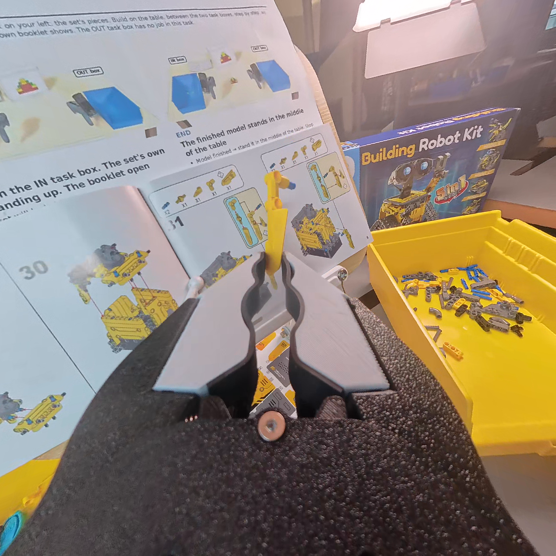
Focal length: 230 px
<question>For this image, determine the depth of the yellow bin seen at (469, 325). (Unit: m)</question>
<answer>0.333 m</answer>
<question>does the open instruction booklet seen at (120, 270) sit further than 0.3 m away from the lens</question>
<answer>no</answer>
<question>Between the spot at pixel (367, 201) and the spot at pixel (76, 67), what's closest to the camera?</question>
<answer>the spot at pixel (76, 67)</answer>
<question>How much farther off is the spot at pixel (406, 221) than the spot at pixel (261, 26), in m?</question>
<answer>0.269 m</answer>
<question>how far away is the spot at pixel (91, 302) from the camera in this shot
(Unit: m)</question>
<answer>0.140 m</answer>
